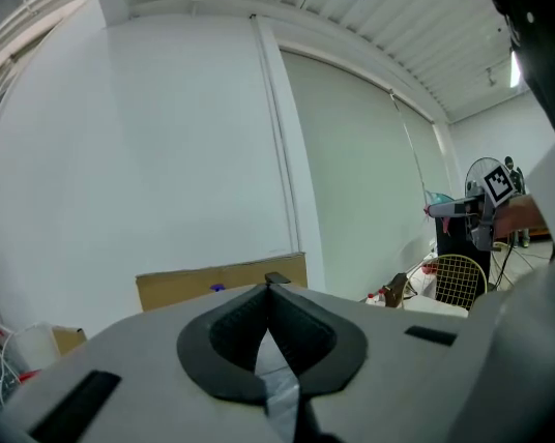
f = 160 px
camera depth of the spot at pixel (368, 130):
114.7 cm
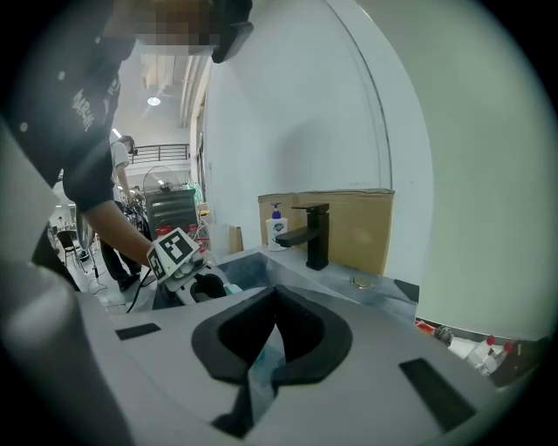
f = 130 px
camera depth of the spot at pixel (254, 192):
78.3 cm
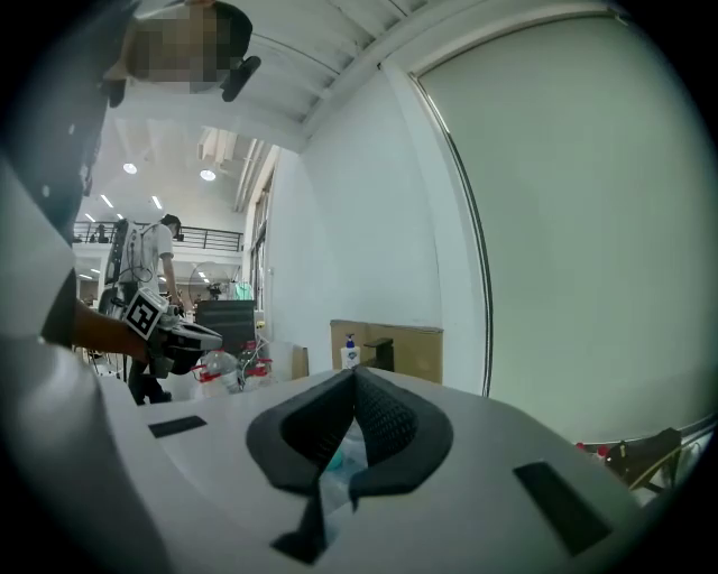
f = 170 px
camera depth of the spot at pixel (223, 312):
119.1 cm
